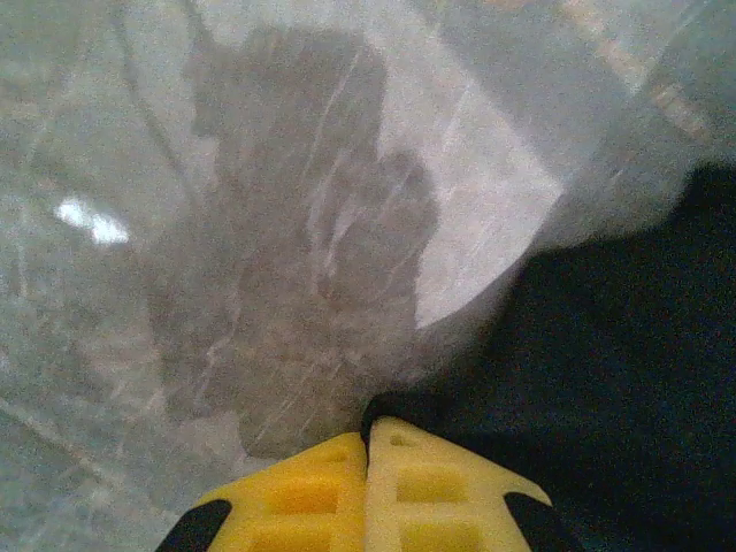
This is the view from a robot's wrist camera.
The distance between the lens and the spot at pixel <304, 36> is 7.1 cm.
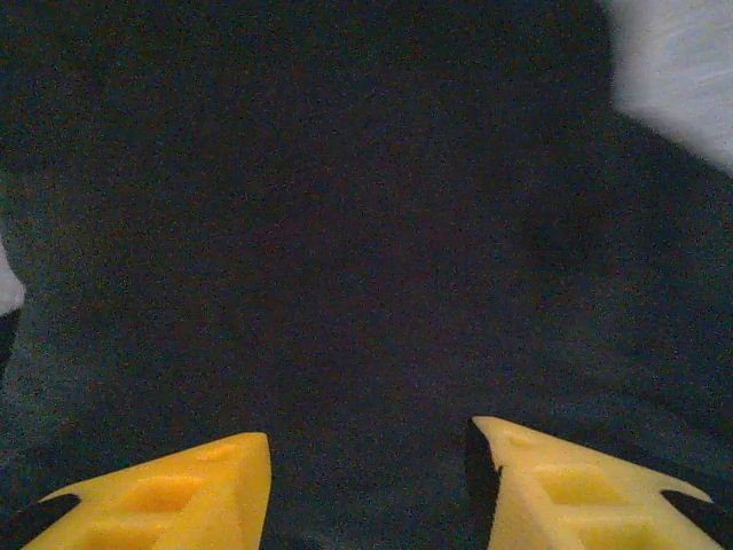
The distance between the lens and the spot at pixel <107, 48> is 14.0 cm.
